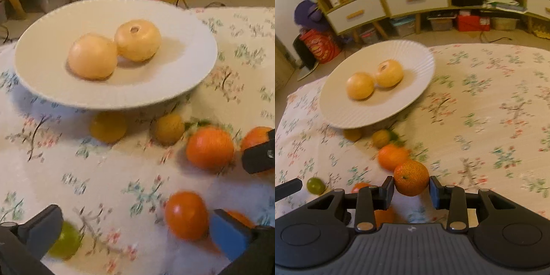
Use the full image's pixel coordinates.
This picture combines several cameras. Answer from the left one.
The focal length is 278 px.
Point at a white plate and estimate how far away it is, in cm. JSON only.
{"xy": [181, 79], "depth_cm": 24.5}
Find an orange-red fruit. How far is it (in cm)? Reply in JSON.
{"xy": [187, 215], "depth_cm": 18.0}
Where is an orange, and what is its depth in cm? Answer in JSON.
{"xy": [254, 136], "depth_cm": 18.9}
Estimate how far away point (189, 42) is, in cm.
28.8
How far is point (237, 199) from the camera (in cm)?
20.8
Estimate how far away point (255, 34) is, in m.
0.349
